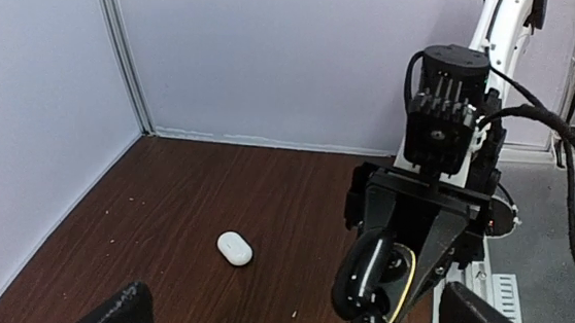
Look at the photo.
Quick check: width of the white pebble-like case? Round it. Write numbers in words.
Two inches
